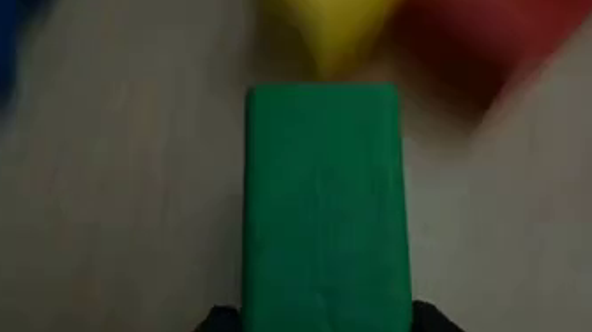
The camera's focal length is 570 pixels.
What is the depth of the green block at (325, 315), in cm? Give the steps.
True size ≈ 2.8 cm
Edge pixels: (242, 315), (410, 315)
Size in pixels = 410 − 242 = 168 px
Depth = focal length × true size / size in pixels = 570 × 2.8 / 168 = 9.5 cm
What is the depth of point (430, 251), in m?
0.141
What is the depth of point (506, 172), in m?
0.148
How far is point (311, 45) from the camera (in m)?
0.134
